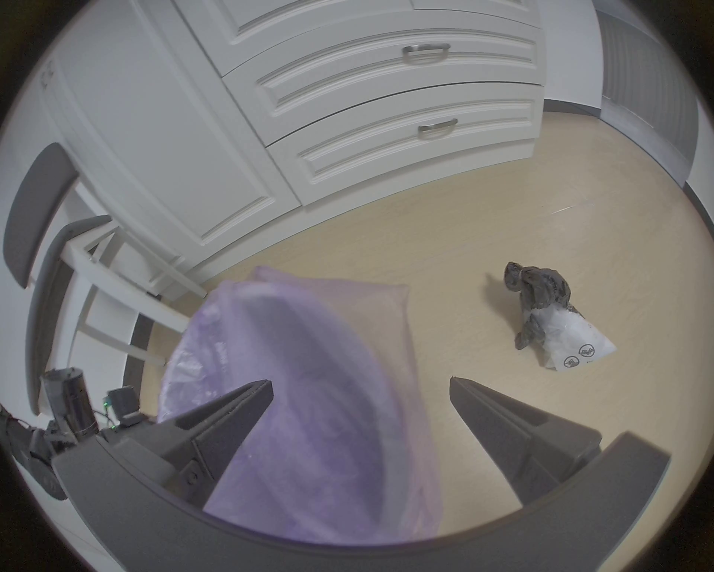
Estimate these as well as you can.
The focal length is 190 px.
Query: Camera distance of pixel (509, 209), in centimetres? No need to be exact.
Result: 38 centimetres
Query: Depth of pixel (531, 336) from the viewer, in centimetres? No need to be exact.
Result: 23 centimetres
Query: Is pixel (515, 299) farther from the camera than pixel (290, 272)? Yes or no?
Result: no
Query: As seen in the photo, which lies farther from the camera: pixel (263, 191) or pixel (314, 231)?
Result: pixel (314, 231)
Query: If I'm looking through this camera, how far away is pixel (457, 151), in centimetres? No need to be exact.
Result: 42 centimetres
